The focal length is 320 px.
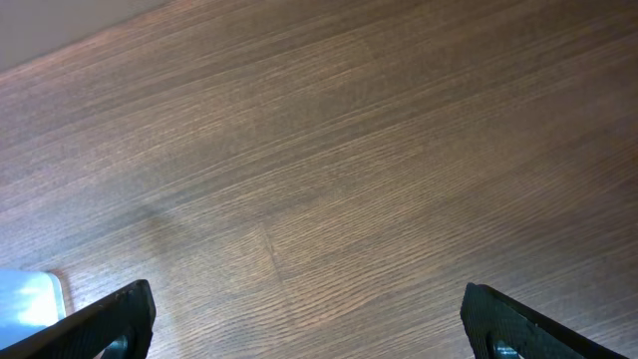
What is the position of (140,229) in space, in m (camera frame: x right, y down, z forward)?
(-0.166, 0.049, 0.304)

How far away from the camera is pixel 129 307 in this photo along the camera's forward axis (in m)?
0.081

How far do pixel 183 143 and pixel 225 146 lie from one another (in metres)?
0.044

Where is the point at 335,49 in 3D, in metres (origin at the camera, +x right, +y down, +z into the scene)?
(0.021, -0.138, 0.345)

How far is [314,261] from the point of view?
11.24 inches

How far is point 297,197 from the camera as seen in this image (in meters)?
0.303

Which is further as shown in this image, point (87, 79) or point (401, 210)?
point (87, 79)

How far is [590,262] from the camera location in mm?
271

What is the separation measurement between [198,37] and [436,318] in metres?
0.371

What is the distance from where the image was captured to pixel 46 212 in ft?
1.032

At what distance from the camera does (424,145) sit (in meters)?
0.309

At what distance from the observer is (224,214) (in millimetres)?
303

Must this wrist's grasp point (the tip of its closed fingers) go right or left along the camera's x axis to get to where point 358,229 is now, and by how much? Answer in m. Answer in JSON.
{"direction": "right", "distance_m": 0.038}

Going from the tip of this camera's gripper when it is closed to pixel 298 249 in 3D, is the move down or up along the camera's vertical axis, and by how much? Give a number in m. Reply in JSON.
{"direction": "down", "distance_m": 0.029}

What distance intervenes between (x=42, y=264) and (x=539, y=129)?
0.488 meters

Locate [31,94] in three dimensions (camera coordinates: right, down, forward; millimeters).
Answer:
(-315, -93, 354)

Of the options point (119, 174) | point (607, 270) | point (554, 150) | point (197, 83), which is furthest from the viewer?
point (197, 83)

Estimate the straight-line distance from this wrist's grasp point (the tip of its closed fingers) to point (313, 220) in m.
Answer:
0.201

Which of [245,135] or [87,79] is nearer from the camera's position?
[245,135]

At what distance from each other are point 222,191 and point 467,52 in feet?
0.940

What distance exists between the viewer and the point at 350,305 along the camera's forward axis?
27.4 centimetres

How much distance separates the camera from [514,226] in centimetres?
28.3

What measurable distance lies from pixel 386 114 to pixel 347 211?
10.6cm

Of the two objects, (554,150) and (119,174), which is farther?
(119,174)

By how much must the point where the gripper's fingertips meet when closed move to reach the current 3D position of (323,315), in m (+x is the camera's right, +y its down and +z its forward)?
(0.006, 0.081, 0.178)

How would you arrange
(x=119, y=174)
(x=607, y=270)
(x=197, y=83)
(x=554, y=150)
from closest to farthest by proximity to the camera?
(x=607, y=270) < (x=554, y=150) < (x=119, y=174) < (x=197, y=83)

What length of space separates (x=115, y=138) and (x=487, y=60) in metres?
0.393
